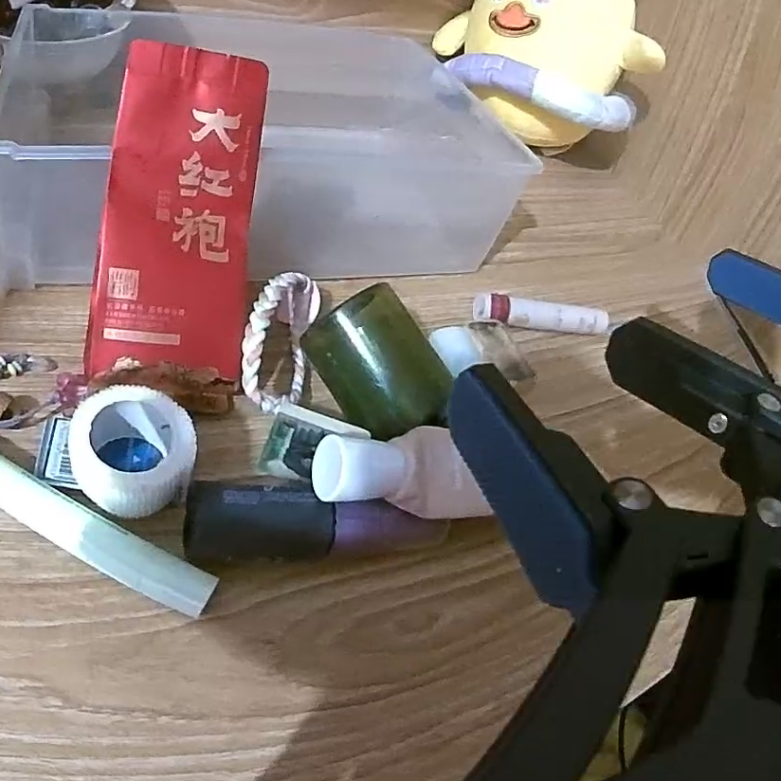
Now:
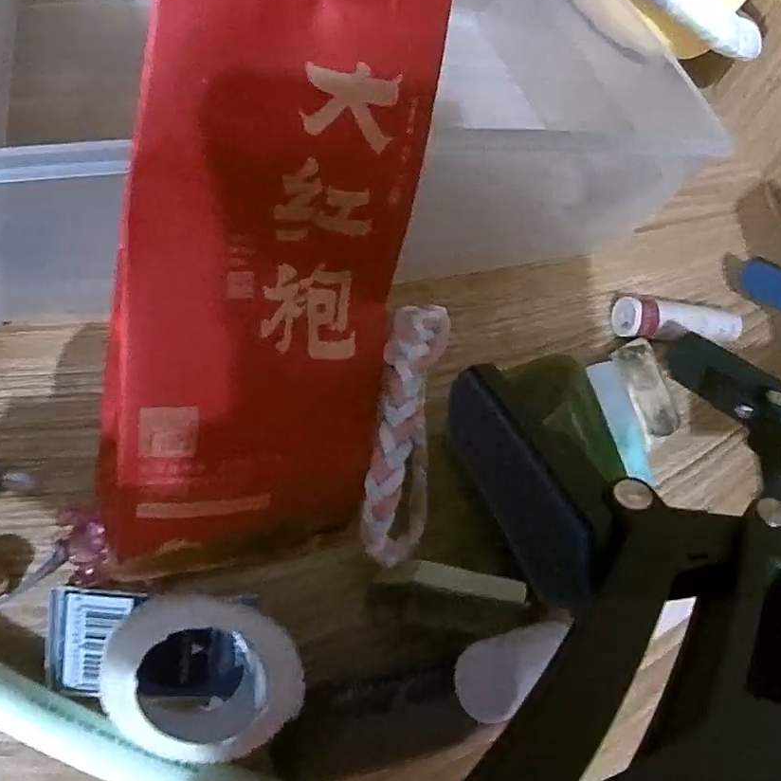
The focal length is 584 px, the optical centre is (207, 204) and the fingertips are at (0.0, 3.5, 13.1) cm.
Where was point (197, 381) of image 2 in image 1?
[139, 258]
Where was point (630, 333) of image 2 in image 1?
[485, 315]
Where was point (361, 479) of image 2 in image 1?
[240, 343]
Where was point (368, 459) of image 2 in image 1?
[243, 330]
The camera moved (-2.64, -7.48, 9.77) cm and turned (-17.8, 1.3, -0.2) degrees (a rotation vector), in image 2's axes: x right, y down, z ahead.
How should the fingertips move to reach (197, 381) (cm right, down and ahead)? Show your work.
Match in image 1: (139, 258)
Lens distortion: small
Corrected for the turn = (139, 258) rotated by (17.8, -1.3, 0.2) degrees = (124, 74)
Shift in y = 74 - 381 = -307 px
Pixels from centre = 74 - 204 = -130 px
Depth = (focal length · move down - pixels from centre · move ahead) / shift = (584 · (-7.48) - (-130) · 9.77) / (-307) = (-4368.32 - (-1270.1)) / (-307) = -3098.22 / (-307) = 10.1 cm
Right of the camera = (x - centre x) · depth / focal length = (197 - 207) · 10.1 / 584 = -0.2 cm
Down from the camera = (y - centre y) · depth / focal length = (381 - 204) · 10.1 / 584 = 3.1 cm
From the fingertips = (right, down, depth) - fingertips = (-0.2, 3.1, 10.1) - (0.0, 3.5, 13.1) = (-0.2, -0.4, -3.0) cm
Between the fingers? maybe
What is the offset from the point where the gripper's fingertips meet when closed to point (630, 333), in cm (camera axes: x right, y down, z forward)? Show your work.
Match in image 1: (485, 315)
Lens distortion: too large to triangulate
Depth ≈ 17.0 cm
Right of the camera ≈ 15.7 cm
Down from the camera ≈ 4.7 cm
From the fingertips = (right, down, depth) - fingertips = (15.7, 4.7, 17.0) - (0.0, 3.5, 13.1) = (15.7, 1.2, 3.9) cm
Between the fingers? no
